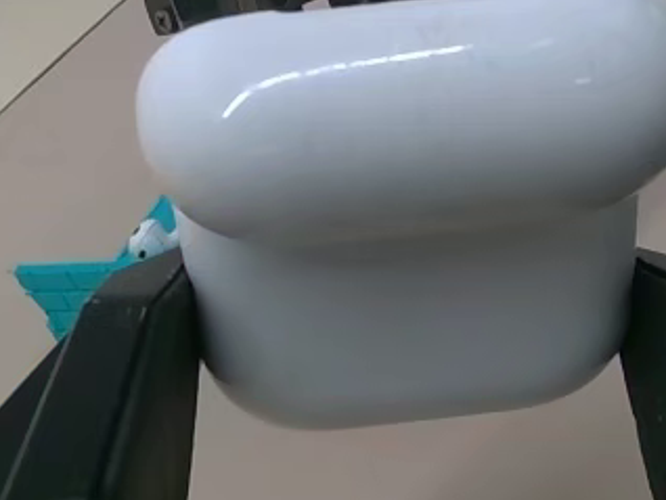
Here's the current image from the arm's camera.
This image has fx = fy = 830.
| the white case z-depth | 7.2cm |
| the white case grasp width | 4.5cm |
